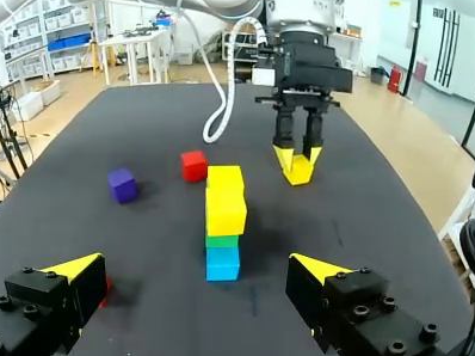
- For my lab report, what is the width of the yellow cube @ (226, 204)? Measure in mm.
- Approximately 30mm
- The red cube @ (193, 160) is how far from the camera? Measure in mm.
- Approximately 351mm
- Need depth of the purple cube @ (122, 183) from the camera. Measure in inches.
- Approximately 12.2in
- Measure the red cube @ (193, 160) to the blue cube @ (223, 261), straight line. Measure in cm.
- Approximately 16.4cm
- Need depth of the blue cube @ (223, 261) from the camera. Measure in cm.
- Approximately 22.2cm
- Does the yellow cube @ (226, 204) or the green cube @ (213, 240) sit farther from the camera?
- The green cube
